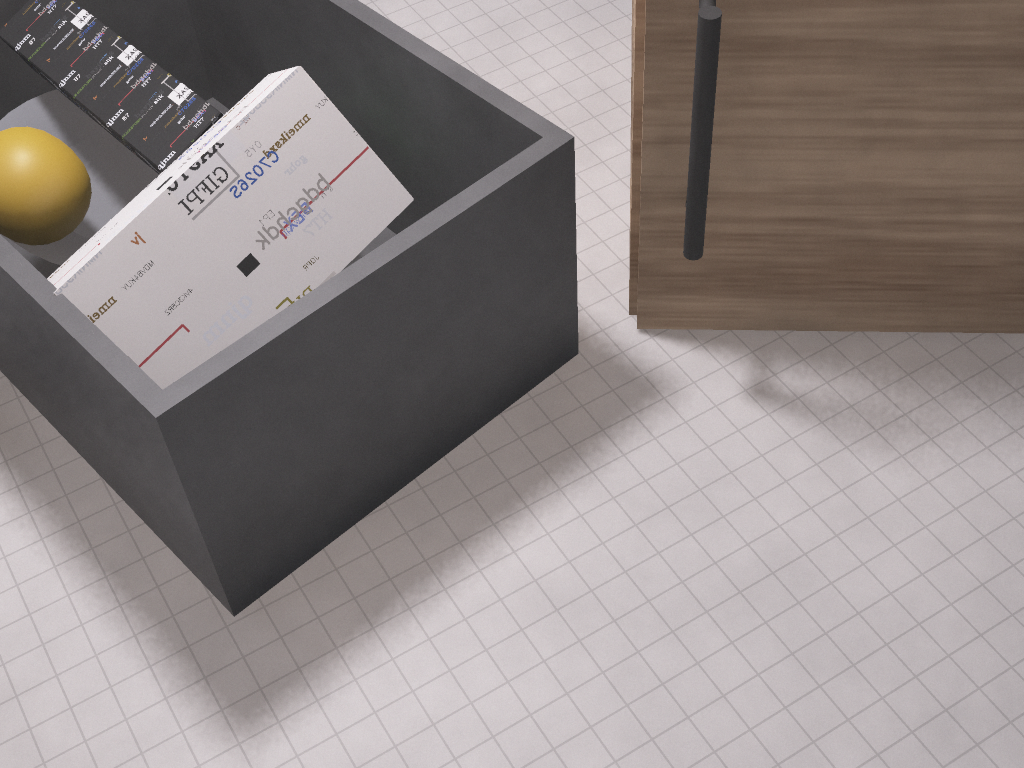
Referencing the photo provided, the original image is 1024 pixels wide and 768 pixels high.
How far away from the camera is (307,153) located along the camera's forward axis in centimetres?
70.1

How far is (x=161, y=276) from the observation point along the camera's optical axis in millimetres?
680

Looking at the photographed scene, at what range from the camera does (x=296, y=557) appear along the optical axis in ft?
2.460

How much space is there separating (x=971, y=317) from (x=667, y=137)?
9.09 inches

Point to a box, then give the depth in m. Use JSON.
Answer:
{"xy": [110, 80], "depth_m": 0.795}

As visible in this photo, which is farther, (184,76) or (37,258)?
(184,76)

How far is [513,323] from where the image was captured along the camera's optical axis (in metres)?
0.775

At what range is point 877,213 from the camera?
2.522ft

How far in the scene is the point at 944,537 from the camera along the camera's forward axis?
2.456 ft

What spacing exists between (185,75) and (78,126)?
15.3 cm

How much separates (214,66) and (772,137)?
1.452ft

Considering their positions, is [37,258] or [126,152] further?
[37,258]

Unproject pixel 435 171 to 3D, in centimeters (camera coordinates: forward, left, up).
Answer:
(82.7, 4.6, 12.7)

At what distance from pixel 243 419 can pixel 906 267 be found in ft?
1.286

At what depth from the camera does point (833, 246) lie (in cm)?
79.0

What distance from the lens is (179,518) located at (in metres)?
0.698

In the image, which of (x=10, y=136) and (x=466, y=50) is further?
(x=466, y=50)

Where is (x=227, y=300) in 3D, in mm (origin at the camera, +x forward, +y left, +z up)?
(695, 143, 42)
